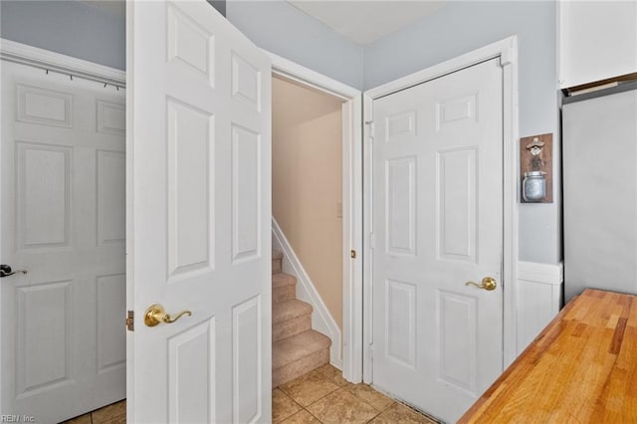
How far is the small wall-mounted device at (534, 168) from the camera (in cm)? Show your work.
Edge pixels: (536, 135), (536, 203)
True size ≈ 32.0 cm
Size in pixels = 203 - 135 = 68 px
Focal length ≈ 290 px
Depth = focal length · true size / size in pixels = 290 · 32.0 / 68 = 136.5 cm
